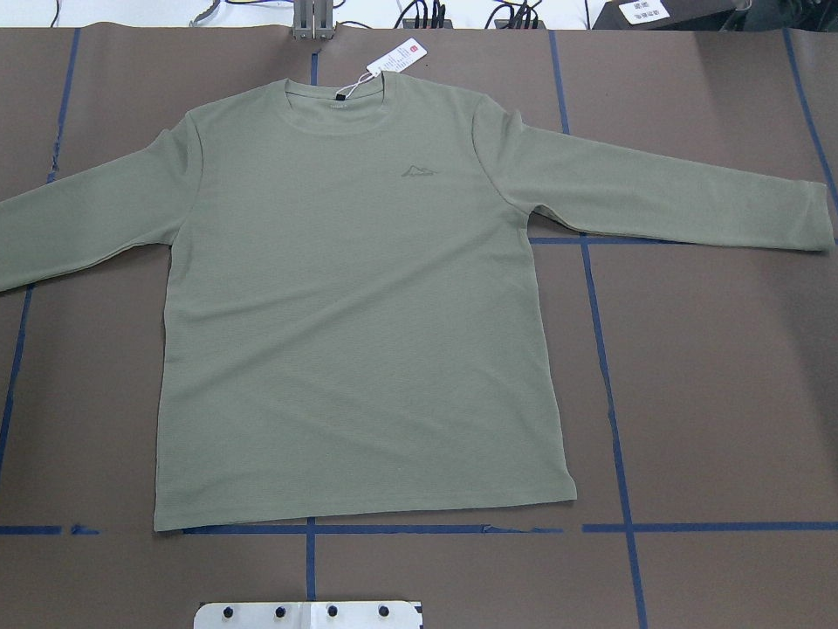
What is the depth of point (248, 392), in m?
0.814
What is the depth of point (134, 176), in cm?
93.2
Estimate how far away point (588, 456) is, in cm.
79.1
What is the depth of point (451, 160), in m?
0.945
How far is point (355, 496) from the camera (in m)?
0.765
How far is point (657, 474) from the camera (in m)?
0.789
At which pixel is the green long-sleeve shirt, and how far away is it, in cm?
(353, 329), 85.2 cm
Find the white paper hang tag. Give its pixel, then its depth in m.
(407, 54), 1.023 m
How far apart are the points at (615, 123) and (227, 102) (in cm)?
62.3
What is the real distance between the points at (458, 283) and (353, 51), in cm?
45.0
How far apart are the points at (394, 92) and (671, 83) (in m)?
0.463
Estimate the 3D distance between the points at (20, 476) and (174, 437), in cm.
19.7
